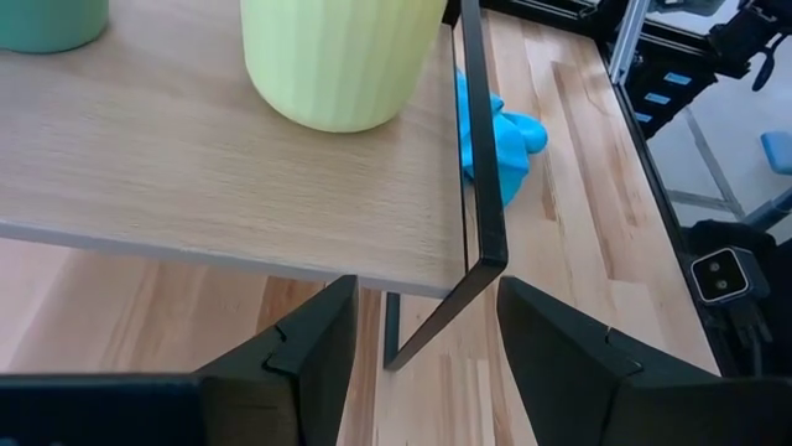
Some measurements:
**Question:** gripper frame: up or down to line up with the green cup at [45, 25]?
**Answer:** up

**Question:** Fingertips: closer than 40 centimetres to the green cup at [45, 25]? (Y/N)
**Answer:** Y

